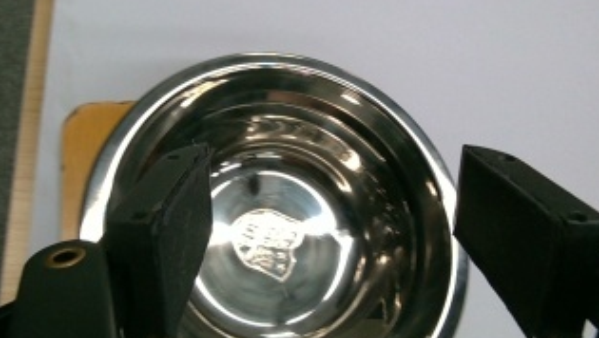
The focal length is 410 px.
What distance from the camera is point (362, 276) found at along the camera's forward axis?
188 millimetres

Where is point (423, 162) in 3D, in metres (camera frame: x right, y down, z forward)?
(0.051, -0.003, 0.170)

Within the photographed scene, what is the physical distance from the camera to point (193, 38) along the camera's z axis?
0.226 m

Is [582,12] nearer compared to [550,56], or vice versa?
[550,56]

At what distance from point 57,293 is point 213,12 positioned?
0.682 ft

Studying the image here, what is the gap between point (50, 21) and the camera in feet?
0.731

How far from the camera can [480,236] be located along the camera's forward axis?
93mm

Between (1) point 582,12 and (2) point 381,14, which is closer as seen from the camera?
(2) point 381,14

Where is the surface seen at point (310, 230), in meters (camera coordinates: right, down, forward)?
(0.005, 0.029, 0.195)

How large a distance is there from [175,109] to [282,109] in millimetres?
47

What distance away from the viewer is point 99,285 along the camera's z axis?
6.1 cm

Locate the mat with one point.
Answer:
(86,158)

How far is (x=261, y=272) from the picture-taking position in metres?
0.183

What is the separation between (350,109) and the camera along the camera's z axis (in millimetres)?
180

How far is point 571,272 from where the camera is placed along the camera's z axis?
0.070 metres

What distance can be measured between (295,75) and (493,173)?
0.103 meters

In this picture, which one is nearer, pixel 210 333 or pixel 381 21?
pixel 210 333

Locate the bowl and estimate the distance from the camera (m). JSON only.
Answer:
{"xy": [295, 226], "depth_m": 0.194}
